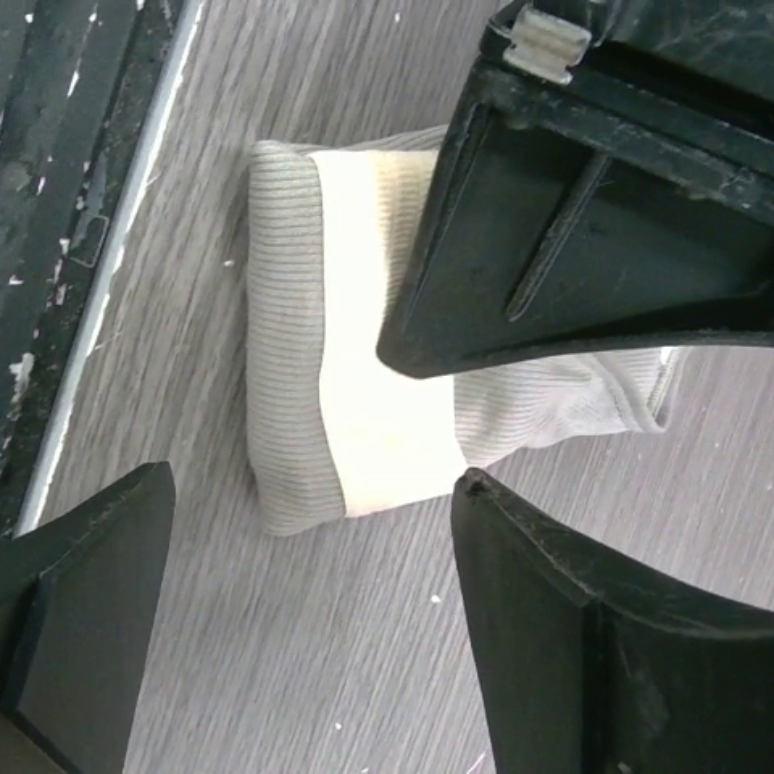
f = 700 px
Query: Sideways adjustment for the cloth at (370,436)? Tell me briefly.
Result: 15 mm to the right.
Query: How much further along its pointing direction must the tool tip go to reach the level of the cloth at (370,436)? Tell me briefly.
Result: Roughly 19 mm.
